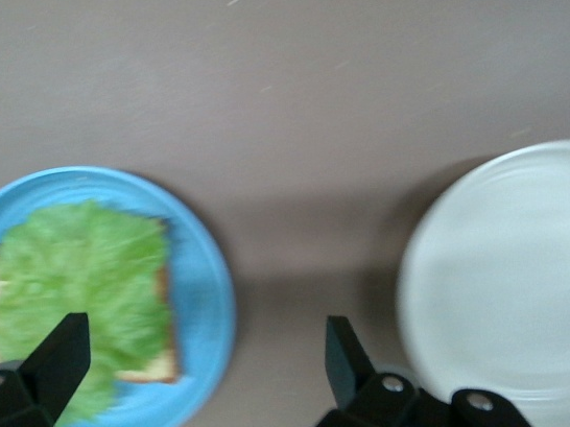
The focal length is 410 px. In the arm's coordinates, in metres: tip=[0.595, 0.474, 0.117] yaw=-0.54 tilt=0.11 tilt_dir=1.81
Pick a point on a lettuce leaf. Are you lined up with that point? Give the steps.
Lettuce leaf: at (86, 257)
Spot straight below the gripper: (234, 258)
Error right in the image ≈ -0.090 m
Error up in the image ≈ 0.008 m
Image right, in the arm's axes = (cos(yaw), sin(yaw)) = (cos(-0.54), sin(-0.54)) = (0.858, -0.514)
Image up, in the arm's axes = (-sin(yaw), cos(yaw)) = (0.514, 0.858)
Move = error right × image right + error up × image up = -0.090 × (0.858, -0.514) + 0.008 × (0.514, 0.858) = (-0.073, 0.053) m
New position = tip + move = (0.595, 0.474) + (-0.073, 0.053) = (0.522, 0.527) m
Distance to move = √((-0.073)² + 0.053²) = 0.090 m
Lined up (within 0.02 m)? 0.090 ≥ 0.02, so no
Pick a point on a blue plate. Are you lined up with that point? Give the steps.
Blue plate: at (202, 290)
Spot straight below the gripper: (234, 258)
Error right in the image ≈ -0.021 m
Error up in the image ≈ -0.018 m
Image right, in the arm's axes = (cos(yaw), sin(yaw)) = (cos(-0.54), sin(-0.54)) = (0.858, -0.514)
Image up, in the arm's axes = (-sin(yaw), cos(yaw)) = (0.514, 0.858)
Move = error right × image right + error up × image up = -0.021 × (0.858, -0.514) + (-0.018) × (0.514, 0.858) = (-0.027, -0.005) m
New position = tip + move = (0.595, 0.474) + (-0.027, -0.005) = (0.568, 0.469) m
Distance to move = √((-0.027)² + (-0.005)²) = 0.027 m
Lined up (within 0.02 m)? 0.027 ≥ 0.02, so no
